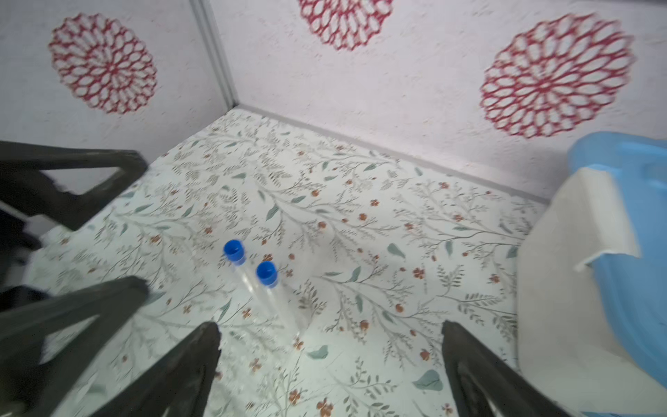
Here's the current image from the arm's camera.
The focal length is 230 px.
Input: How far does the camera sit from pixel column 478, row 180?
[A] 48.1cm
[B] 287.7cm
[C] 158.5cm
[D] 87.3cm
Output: A
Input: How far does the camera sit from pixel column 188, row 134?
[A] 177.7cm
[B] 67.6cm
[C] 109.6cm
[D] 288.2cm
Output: B
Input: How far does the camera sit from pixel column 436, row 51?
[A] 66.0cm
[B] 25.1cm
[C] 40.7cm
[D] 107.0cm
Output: C
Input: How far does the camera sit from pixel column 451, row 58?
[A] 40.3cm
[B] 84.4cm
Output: A
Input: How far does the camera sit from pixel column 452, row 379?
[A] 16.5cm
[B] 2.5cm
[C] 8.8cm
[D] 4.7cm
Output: C
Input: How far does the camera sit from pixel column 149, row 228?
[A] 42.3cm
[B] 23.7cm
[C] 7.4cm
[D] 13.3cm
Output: A
